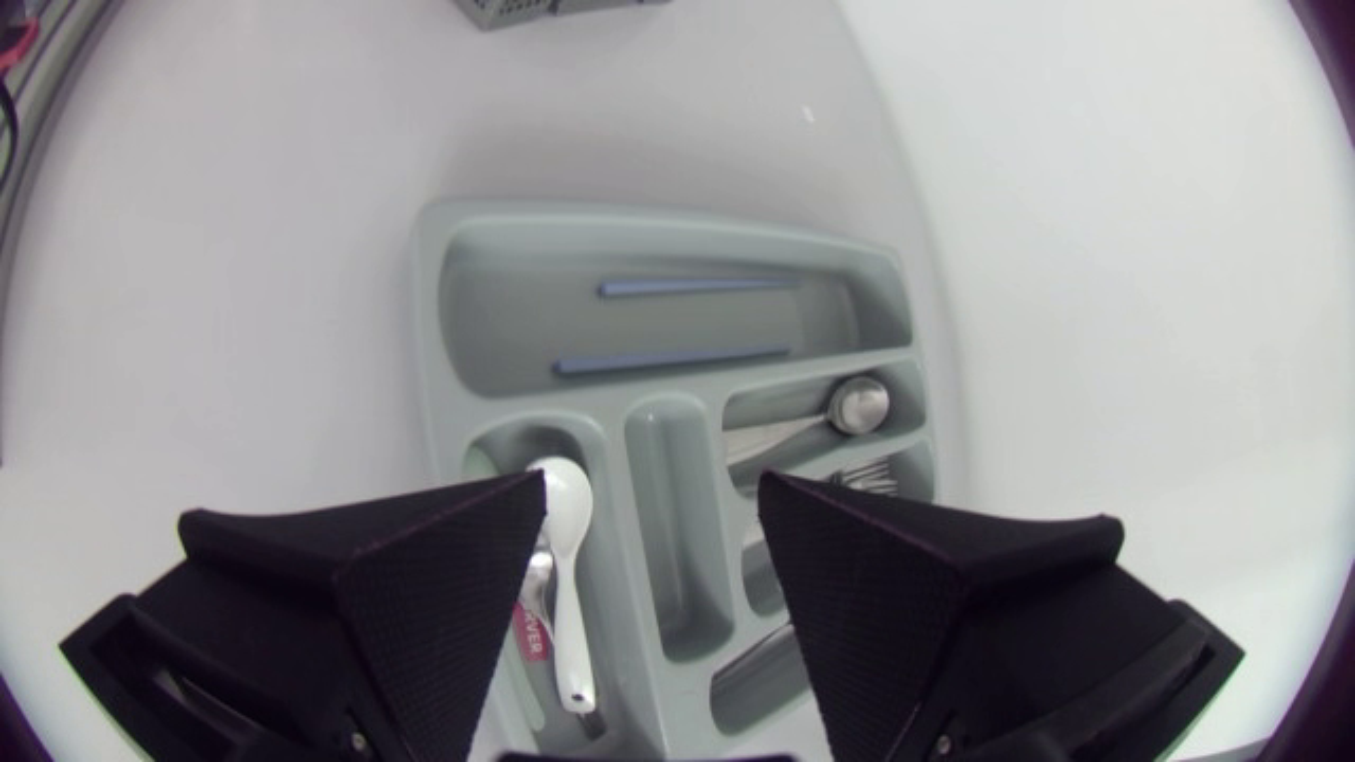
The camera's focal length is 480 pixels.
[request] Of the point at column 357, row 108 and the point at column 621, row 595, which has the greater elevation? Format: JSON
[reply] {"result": "point at column 621, row 595"}
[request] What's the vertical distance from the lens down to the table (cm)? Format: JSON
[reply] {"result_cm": 21.0}
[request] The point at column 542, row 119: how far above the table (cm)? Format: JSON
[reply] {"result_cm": 0.0}
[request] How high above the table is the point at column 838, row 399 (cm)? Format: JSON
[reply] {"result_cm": 1.6}
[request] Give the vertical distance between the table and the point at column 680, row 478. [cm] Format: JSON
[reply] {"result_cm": 2.6}
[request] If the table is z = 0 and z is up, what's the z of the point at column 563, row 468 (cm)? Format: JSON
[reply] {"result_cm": 2.5}
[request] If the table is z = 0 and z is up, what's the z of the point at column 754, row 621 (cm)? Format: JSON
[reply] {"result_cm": 4.7}
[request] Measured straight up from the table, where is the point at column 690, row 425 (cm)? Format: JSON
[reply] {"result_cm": 3.9}
